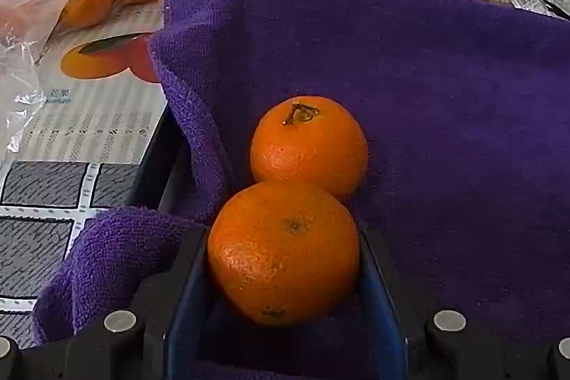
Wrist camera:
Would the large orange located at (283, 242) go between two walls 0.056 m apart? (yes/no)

Yes.

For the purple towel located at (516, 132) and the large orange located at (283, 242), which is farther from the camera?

The purple towel.

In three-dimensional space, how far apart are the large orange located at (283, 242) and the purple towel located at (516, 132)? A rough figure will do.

0.15 m.

